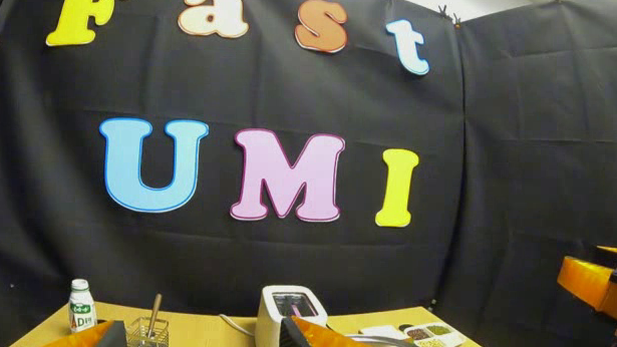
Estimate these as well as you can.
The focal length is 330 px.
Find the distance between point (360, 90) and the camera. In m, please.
1.135 meters

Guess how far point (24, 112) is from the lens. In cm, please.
69.1 centimeters

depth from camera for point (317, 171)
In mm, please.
1054 millimeters

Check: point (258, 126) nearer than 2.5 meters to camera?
yes

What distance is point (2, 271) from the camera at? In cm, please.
63.0 centimeters

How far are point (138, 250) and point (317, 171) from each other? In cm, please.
63.6 centimeters

